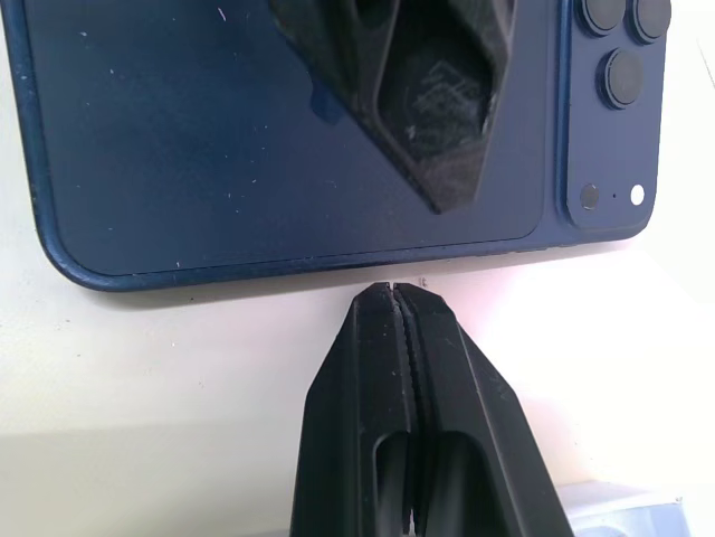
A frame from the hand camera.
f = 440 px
Comparing the phone near (x=279, y=144) with pixel (x=609, y=115), the nearer to the camera is the phone near (x=279, y=144).
From the lens, pixel (x=74, y=454) is about 10 cm away.
In this photo, of pixel (x=294, y=169) and pixel (x=383, y=374), the one closer to the camera is pixel (x=383, y=374).
